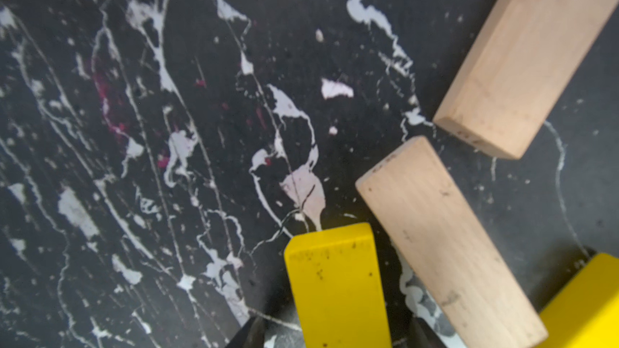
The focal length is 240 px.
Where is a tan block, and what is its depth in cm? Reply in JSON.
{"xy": [449, 261], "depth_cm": 7.4}
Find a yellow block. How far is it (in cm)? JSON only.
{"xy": [333, 268], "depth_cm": 7.2}
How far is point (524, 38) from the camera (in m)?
0.06
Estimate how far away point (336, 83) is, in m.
0.08
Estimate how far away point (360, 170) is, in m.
0.09
